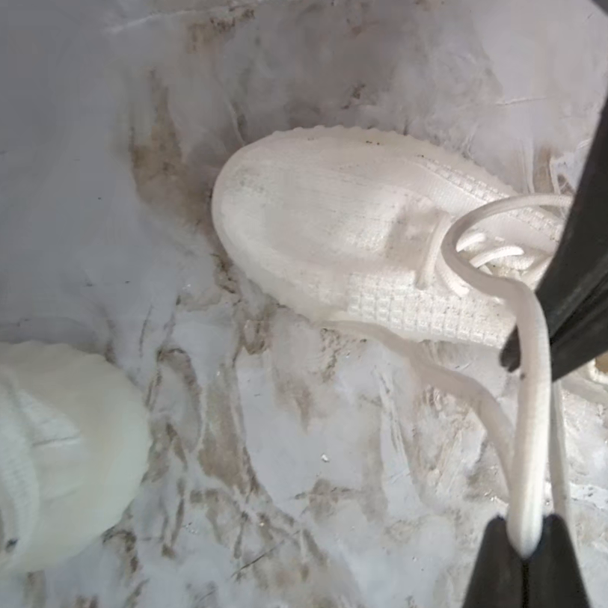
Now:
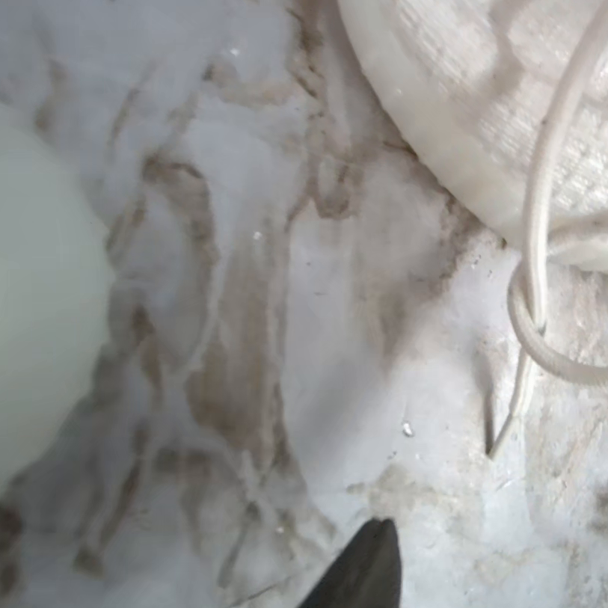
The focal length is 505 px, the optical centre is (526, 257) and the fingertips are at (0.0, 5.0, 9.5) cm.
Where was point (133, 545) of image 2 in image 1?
[188, 541]
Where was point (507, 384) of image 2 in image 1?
[385, 419]
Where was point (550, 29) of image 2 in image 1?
[340, 227]
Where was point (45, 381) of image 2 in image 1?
[125, 469]
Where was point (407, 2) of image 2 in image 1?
[252, 251]
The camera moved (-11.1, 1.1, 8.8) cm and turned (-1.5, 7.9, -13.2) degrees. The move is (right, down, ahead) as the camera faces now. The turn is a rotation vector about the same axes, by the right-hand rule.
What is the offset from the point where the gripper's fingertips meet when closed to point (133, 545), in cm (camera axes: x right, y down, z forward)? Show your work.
Same point in image 1: (188, 541)
Lens distortion: small, but non-square pixels can throw off triangulation
Depth ≈ 10.8 cm
Right of the camera ≈ -8.4 cm
Down from the camera ≈ 5.8 cm
Offset = (right, down, depth) - fingertips = (-8.4, 5.8, 10.8) - (0.0, 5.0, 9.5) = (-8.4, 0.8, 1.3) cm
If I closed now, would that point be between the fingertips? no
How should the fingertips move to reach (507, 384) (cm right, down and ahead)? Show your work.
Same point in image 1: (385, 419)
Lens distortion: small
Corrected for the turn = (385, 419) rotated by (1.5, -7.9, 13.2) degrees = (274, 367)
Disparity in x = 274 - 507 = -233 px
Pixels from centre = 274 - 526 = -252 px
Depth = (focal length * move right - pixels from centre * move ahead) / disparity = (505 * (-11.1) - (-252) * 8.8) / (-233) = (-5605.5 - (-2217.6)) / (-233) = -3387.9 / (-233) = 14.5 cm
Right of the camera ≈ -0.5 cm
Down from the camera ≈ 3.4 cm
Offset = (right, down, depth) - fingertips = (-0.5, 3.4, 14.5) - (0.0, 5.0, 9.5) = (-0.5, -1.6, 5.0) cm
If I closed now, would that point be between the fingertips? no
